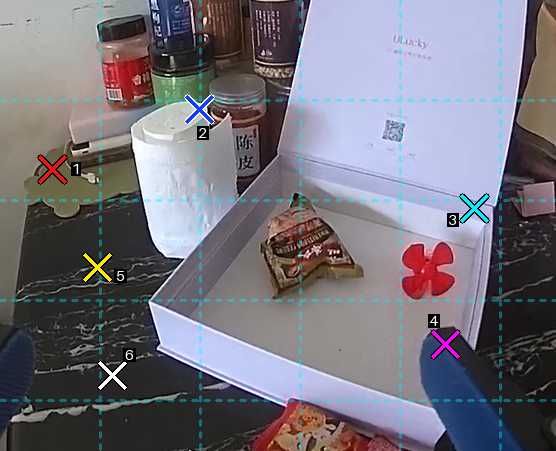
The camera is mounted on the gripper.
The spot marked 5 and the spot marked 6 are 12.9 cm apart.
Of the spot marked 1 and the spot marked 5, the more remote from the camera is the spot marked 1.
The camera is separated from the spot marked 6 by 33.5 cm.
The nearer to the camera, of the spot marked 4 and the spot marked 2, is the spot marked 4.
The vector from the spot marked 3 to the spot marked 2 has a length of 26.9 cm.
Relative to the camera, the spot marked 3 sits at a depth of 41.0 cm.
